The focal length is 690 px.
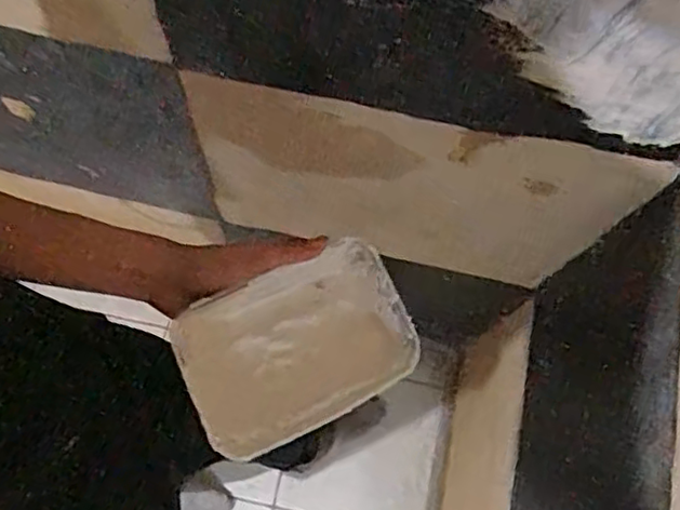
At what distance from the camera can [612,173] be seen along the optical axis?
24.51 inches

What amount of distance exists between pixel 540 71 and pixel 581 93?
0.127 ft

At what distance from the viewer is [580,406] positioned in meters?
0.801

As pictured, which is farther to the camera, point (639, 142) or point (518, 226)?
point (518, 226)

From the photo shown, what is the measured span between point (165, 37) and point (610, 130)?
1.189ft

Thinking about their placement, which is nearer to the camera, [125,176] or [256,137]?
[256,137]

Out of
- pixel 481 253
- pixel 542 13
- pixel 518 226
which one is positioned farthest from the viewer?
pixel 481 253

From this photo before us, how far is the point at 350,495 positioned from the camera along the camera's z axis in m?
1.348

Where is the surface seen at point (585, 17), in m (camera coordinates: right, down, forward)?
(0.155, -0.150, 0.445)

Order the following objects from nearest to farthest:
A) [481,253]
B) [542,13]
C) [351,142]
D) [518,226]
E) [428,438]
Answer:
[542,13] → [351,142] → [518,226] → [481,253] → [428,438]

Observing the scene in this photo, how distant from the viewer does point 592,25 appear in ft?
1.474

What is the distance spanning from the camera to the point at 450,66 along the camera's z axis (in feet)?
1.708

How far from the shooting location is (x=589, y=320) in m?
0.782

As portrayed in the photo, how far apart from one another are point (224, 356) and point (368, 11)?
0.270 meters

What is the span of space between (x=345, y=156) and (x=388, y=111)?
0.109 metres

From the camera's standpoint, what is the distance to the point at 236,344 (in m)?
0.528

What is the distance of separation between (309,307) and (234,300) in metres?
0.063

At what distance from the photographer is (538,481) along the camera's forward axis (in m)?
0.818

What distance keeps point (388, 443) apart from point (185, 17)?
1.040 meters

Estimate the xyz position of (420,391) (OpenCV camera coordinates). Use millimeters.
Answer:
(160, 275, 1401)

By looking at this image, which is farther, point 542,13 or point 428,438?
point 428,438

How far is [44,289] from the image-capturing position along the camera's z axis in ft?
1.663

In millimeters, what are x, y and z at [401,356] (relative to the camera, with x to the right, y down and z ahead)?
(48, 78, 539)
